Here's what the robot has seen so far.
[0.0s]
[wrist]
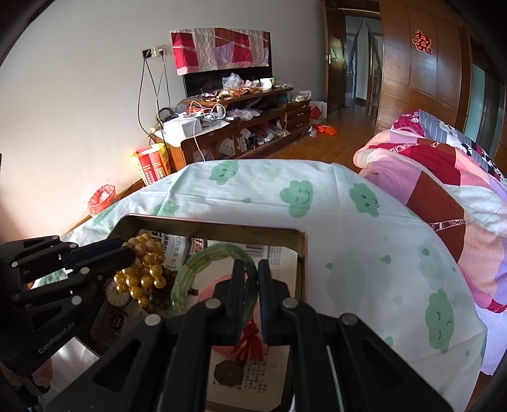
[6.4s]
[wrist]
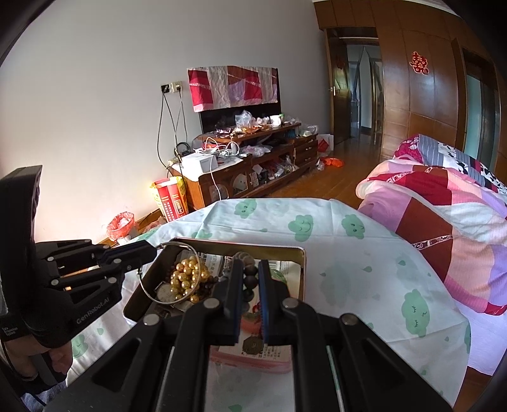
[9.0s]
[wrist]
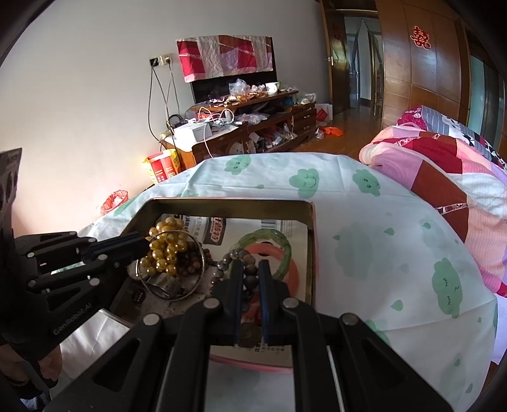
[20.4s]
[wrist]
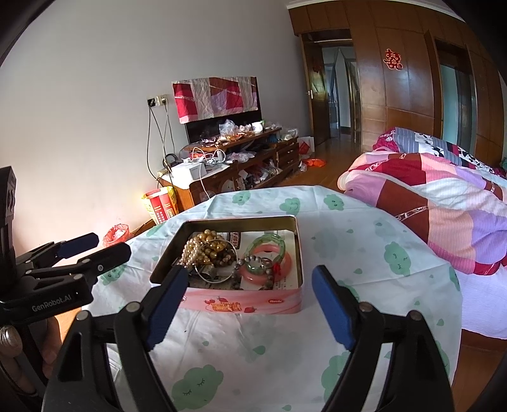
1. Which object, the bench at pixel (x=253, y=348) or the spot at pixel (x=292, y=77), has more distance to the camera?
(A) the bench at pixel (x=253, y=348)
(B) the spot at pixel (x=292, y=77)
B
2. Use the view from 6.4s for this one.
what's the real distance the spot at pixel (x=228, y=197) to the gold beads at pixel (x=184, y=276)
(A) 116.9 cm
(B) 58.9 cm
A
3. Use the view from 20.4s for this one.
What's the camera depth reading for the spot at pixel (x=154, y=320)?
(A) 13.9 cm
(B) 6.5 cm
B
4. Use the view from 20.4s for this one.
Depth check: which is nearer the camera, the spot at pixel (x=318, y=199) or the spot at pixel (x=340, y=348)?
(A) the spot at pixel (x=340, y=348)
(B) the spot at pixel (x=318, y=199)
A
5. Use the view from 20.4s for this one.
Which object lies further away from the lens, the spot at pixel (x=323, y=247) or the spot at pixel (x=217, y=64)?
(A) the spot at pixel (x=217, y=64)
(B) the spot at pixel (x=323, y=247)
A
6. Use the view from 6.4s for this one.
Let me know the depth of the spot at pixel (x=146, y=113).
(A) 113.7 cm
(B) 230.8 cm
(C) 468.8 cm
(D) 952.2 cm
A
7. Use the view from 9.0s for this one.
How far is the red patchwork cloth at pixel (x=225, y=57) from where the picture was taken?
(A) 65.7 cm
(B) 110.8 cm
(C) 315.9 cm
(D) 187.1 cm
B
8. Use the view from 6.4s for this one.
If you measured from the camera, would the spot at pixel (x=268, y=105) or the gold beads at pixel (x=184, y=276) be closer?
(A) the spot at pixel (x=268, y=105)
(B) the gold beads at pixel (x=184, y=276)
B
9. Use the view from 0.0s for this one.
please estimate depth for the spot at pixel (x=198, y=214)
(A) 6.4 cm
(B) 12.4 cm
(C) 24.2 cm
C
